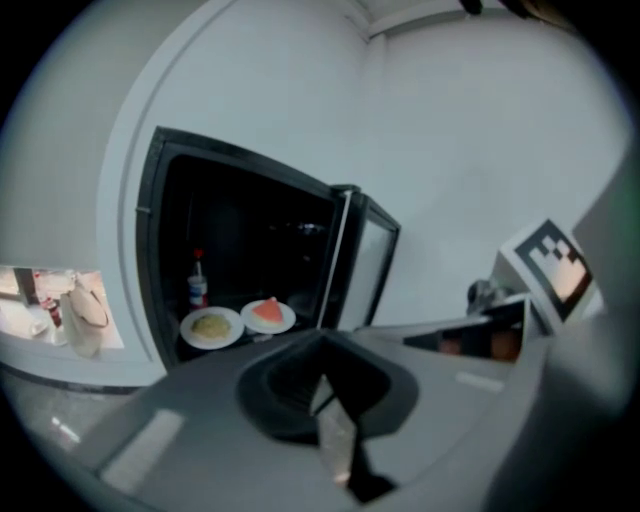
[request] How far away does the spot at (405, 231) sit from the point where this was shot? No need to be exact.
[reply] 60cm
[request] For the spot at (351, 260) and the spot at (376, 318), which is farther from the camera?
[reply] the spot at (376, 318)
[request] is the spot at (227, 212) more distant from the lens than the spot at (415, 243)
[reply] no
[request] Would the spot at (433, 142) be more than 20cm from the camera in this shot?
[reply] yes
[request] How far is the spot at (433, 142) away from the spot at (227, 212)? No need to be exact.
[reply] 88cm
